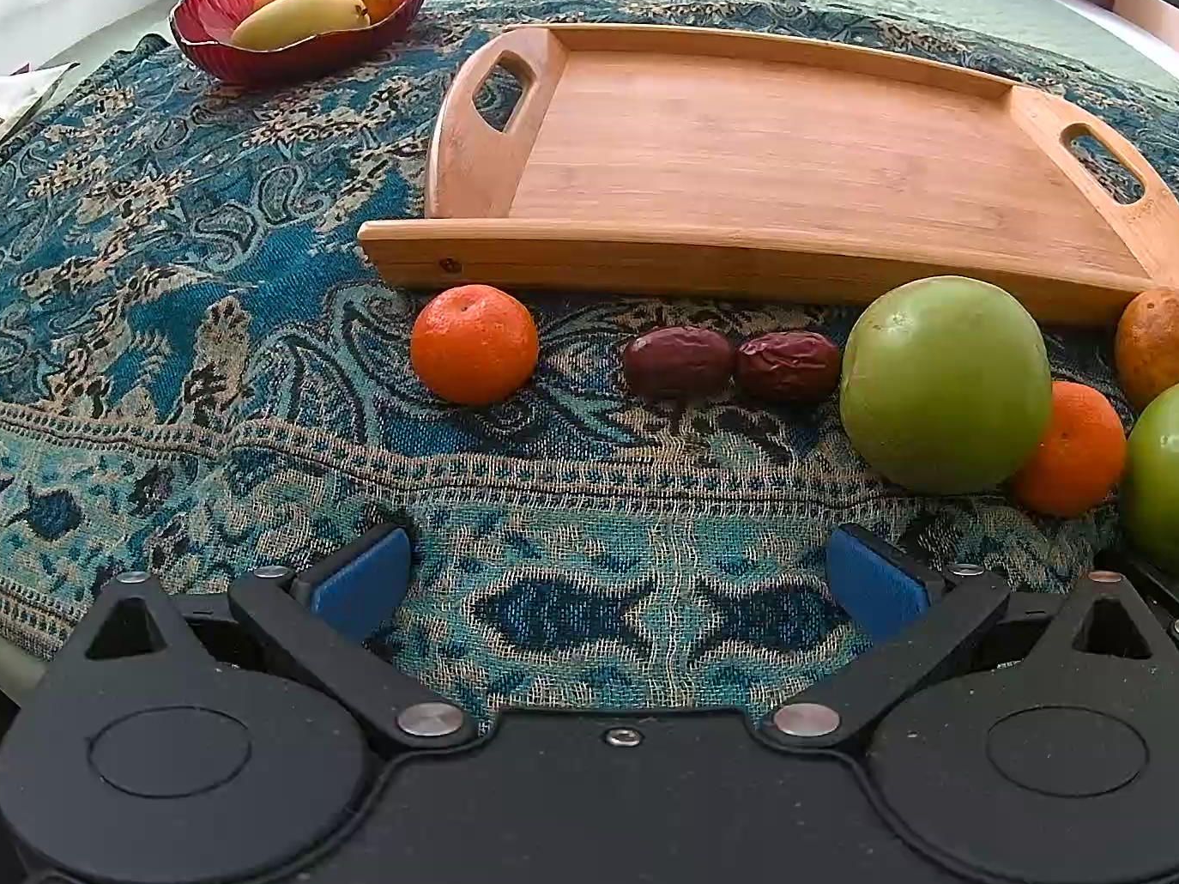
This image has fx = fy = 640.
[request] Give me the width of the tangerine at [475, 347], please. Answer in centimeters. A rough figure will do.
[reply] Just about 3 centimeters.
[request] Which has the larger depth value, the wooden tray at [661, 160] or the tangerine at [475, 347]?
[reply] The wooden tray.
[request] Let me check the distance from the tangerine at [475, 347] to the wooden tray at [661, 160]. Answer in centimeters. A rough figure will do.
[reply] I'd say 14 centimeters.
